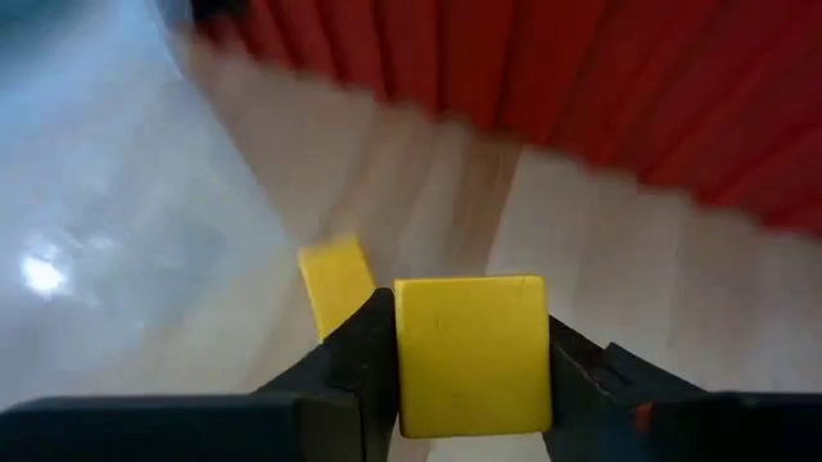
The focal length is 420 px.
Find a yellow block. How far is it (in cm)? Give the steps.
Position in the image: (472, 320)
Endpoints: (470, 278), (477, 434)
Apparent size = √((477 - 470)² + (434 - 278)²) = 156 px
True size ≈ 2.9 cm
Distance = focal length · true size / apparent size = 420 · 2.9 / 156 = 7.8 cm
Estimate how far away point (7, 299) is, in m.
0.23
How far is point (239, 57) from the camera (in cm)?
27.7
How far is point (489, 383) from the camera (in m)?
0.08
